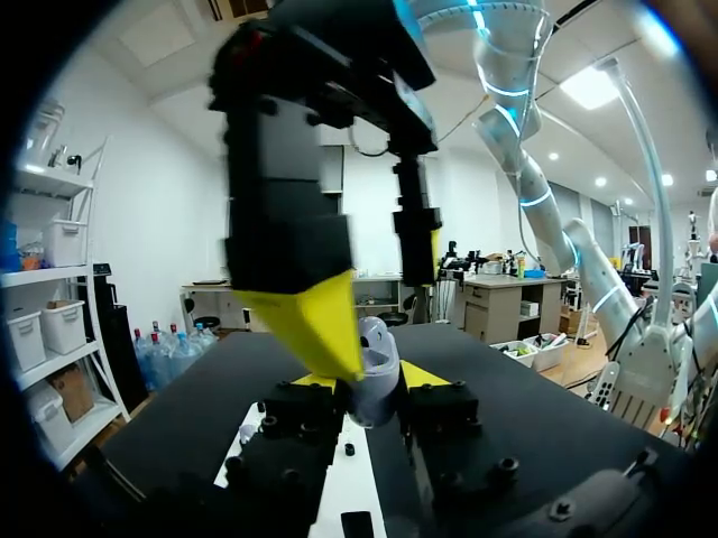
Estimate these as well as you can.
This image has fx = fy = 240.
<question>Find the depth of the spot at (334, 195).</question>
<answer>Roughly 3.0 m.</answer>
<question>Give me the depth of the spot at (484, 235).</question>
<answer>3.0 m from the camera.</answer>
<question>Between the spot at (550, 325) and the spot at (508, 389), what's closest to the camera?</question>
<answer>That would be the spot at (508, 389).</answer>
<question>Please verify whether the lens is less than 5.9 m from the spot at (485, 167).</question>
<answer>Yes</answer>
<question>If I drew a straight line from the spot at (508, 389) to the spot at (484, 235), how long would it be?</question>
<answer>I get 3.1 m.</answer>
